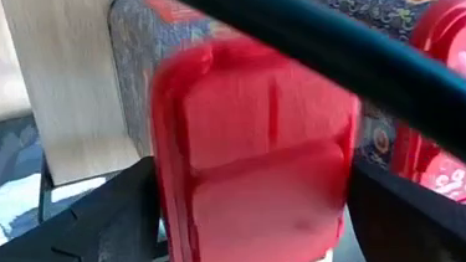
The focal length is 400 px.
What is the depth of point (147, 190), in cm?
9.0
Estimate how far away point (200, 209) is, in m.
0.094
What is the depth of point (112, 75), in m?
0.155
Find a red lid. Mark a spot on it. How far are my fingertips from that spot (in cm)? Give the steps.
Where the fingertips would meet: pixel (256, 173), depth ≈ 10.9 cm
Red lid: pixel (255, 119), depth ≈ 8.8 cm
Ahead = object depth − fingertip depth = 8.8 − 10.9 = -2.1 cm
Right of the fingertips ≈ -0.2 cm
Down from the fingertips ≈ -1.5 cm
Distance = √(ahead² + right² + down²) = √((-2.1)² + (-0.2)² + (-1.5)²) = 2.6 cm
